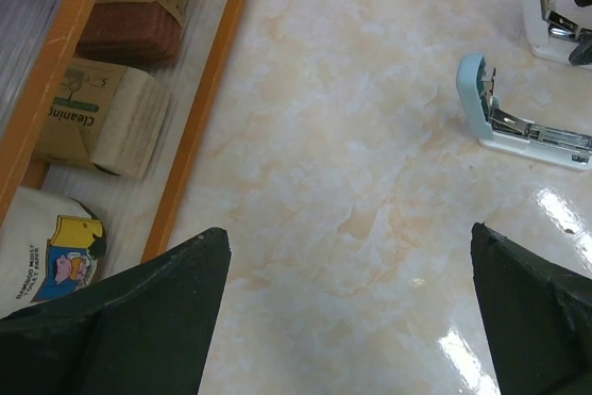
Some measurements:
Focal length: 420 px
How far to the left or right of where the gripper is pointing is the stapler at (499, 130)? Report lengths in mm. Approximately 133 millimeters to the right.
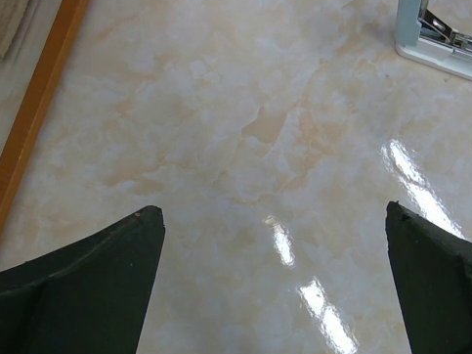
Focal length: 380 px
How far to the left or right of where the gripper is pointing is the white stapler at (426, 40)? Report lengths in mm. Approximately 129 millimeters to the right.
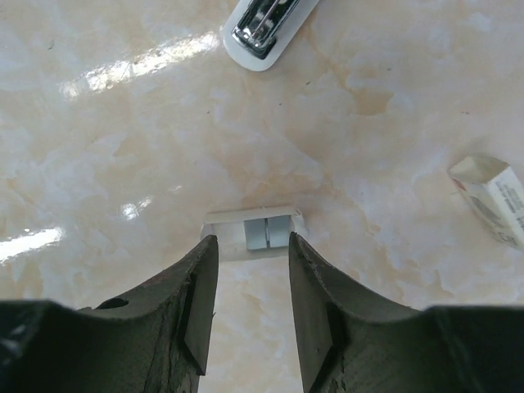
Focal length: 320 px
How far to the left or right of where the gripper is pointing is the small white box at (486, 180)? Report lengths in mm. Approximately 119 millimeters to the right.
